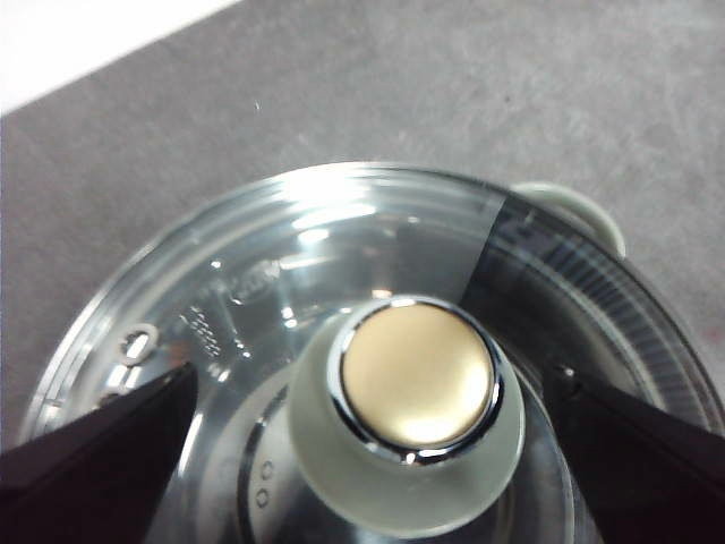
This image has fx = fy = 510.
[request] Give the straight-line distance between the lid located at column 230, row 294 and the tool tip. In centimeters, please. Roughly is fine. Tell me briefly.
[reply] 11 cm in a straight line.
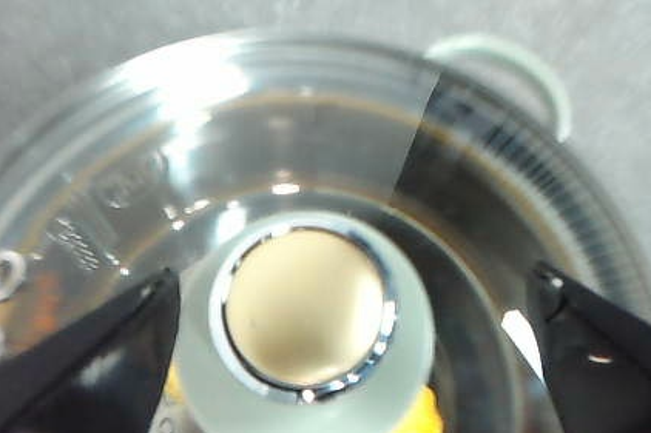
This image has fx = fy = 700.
[request] Give the straight-line distance between the lid located at column 306, row 262 and the tool tip. In centimeters, please. Roughly is fine. Tell me briefly.
[reply] 5 cm in a straight line.
